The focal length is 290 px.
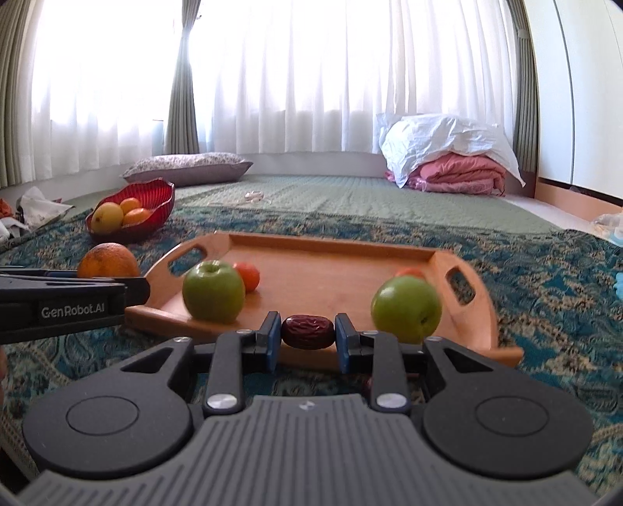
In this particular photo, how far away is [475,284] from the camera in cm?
27.0

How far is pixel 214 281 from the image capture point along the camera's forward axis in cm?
23.0

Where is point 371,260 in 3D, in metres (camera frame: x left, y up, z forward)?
(-0.090, -0.019, 0.409)

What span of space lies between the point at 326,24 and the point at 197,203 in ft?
4.653

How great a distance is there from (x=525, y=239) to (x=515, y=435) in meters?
0.710

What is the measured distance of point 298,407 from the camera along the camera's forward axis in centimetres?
5.5

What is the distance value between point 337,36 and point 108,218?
1.664 meters

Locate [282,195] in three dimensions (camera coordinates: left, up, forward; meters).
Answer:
(0.090, 0.190, 1.034)

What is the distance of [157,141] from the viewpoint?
159.6 centimetres

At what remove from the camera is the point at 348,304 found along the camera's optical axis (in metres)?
0.295

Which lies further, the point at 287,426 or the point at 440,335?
the point at 440,335

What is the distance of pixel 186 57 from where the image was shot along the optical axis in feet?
4.819

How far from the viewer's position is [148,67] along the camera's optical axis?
1339 mm

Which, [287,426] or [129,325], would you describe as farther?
[129,325]

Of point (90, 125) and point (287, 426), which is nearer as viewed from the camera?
point (287, 426)

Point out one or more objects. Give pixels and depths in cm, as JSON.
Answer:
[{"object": "dark red date", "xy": [308, 332], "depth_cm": 12.5}]

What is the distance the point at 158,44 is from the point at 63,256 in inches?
67.95

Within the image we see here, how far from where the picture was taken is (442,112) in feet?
4.914
